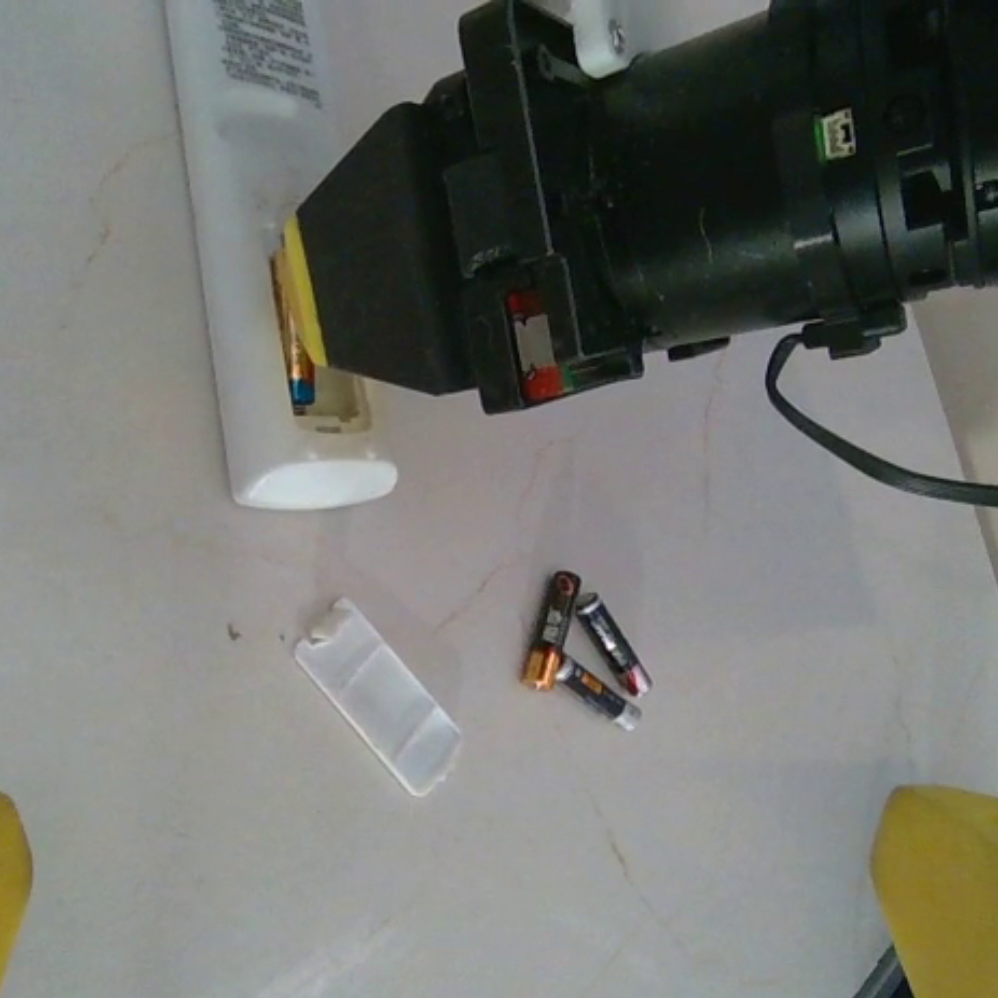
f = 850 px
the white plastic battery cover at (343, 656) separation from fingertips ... 153 millimetres
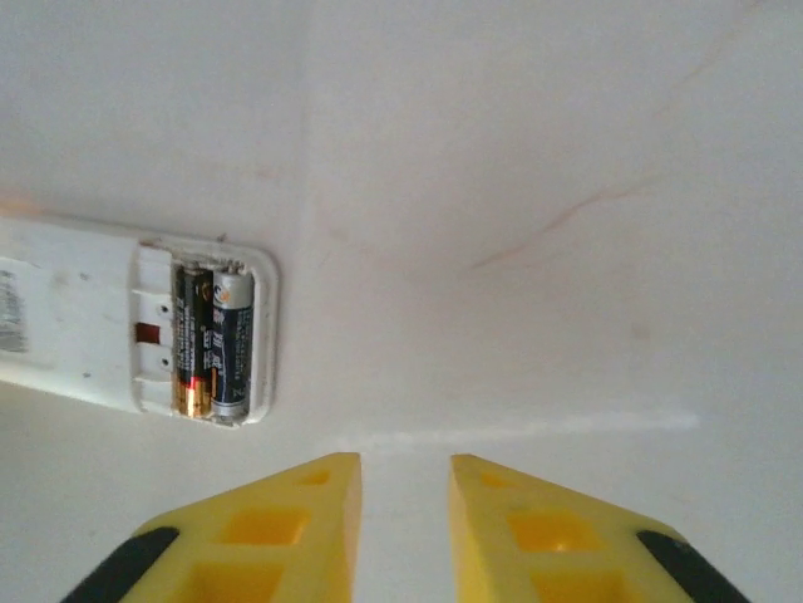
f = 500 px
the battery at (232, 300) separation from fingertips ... 70 millimetres
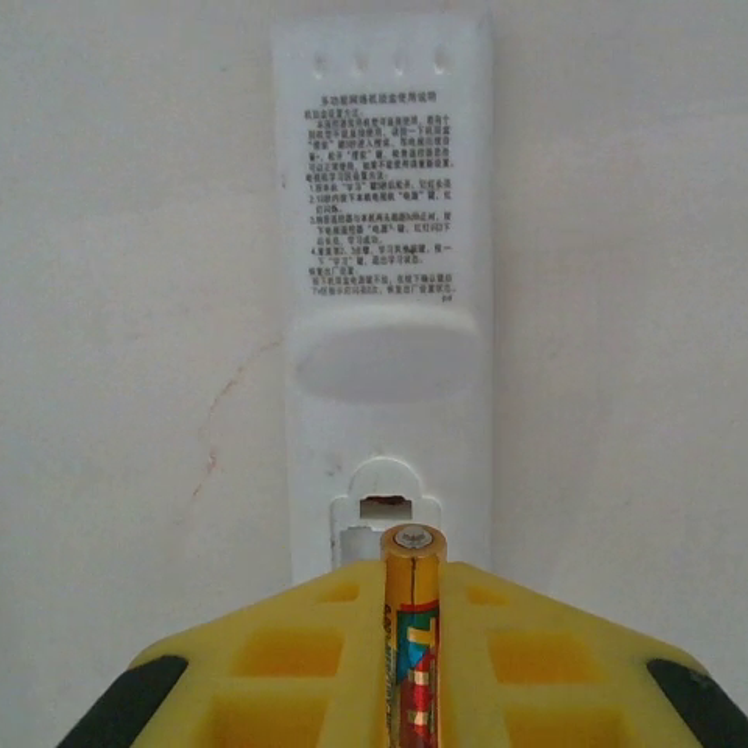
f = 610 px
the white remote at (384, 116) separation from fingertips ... 96 millimetres
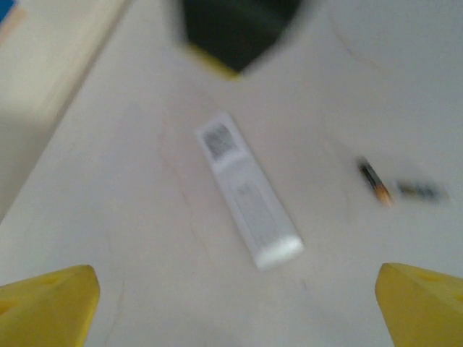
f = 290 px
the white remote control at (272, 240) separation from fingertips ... 182 millimetres
